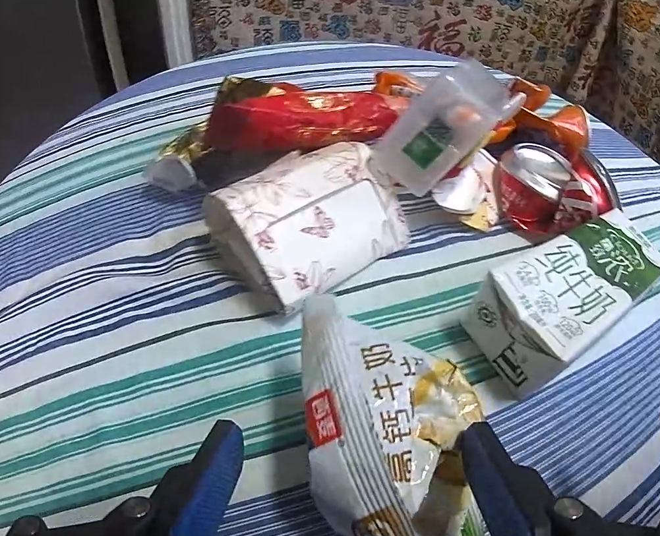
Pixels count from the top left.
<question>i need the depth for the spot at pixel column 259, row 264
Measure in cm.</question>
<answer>Roughly 16.5 cm from the viewpoint.</answer>
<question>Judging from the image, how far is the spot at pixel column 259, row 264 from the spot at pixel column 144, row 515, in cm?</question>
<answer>Close to 11.2 cm.</answer>
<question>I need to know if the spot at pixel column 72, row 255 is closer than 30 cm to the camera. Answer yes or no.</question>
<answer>Yes</answer>
